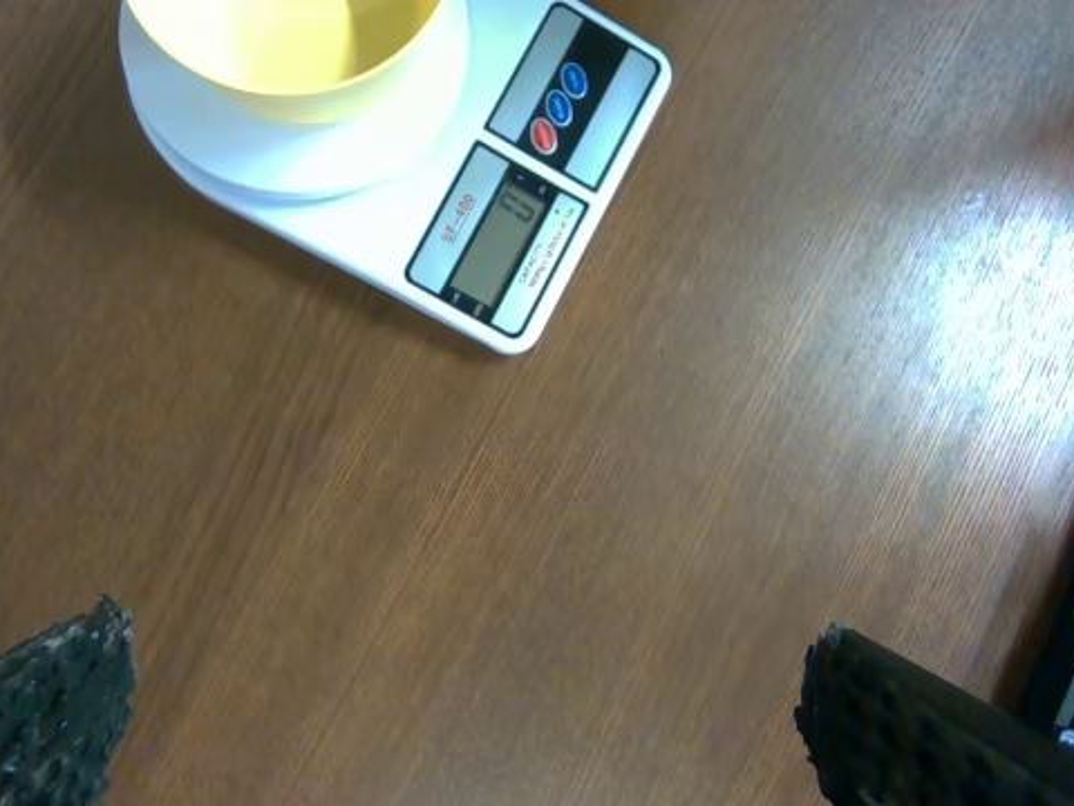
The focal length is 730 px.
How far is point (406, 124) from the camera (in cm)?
29.5
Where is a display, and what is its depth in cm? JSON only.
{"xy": [515, 213], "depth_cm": 30.8}
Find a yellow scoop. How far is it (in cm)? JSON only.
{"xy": [307, 54], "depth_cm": 29.0}
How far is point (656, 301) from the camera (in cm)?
32.5
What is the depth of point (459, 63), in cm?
30.3
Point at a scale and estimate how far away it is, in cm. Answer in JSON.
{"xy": [446, 191], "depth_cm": 30.5}
